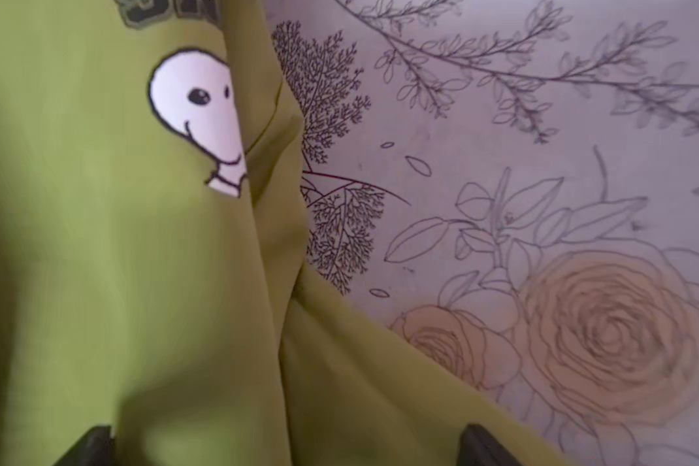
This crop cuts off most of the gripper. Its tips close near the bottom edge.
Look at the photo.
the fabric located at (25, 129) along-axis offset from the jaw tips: 2.4 cm
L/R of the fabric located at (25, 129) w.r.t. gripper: left
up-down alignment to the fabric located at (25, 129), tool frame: up by 6.0 cm
